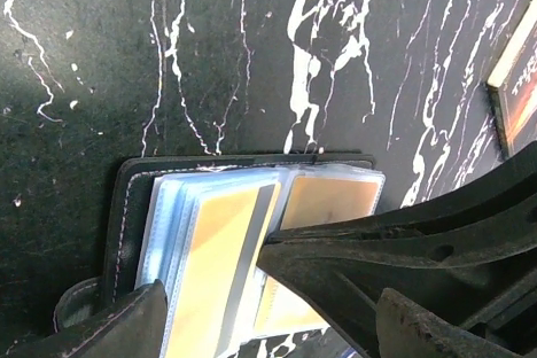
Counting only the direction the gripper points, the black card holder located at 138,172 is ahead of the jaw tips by 2.2 cm.
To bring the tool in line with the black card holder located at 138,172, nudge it left.
